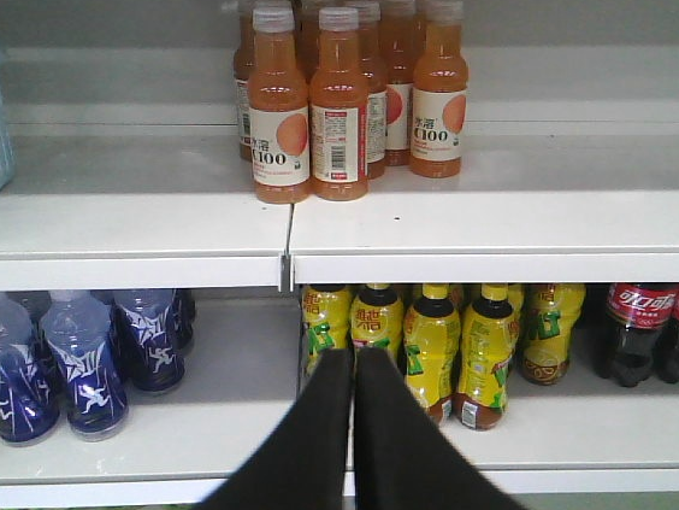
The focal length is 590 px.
Please report the distance between the lens and the point at <456, 370>. Report lengths in cm. Roughly is fine. Spell it out.
Seventy-five centimetres
What distance is there between the point at <102, 403> and the point at <218, 169>? Report lengths in cm. Roughly is fine. Spell it out.
Thirty-one centimetres
200 centimetres: is the point at <102, 403> farther than that from the camera? Answer yes or no.
No
Say the depth of the point at <218, 169>. Report lengths in cm. Roughly is fine. Spell it out.
Seventy-four centimetres
What's farther from the viewpoint: the point at <609, 68> or the point at <290, 268>?
The point at <609, 68>
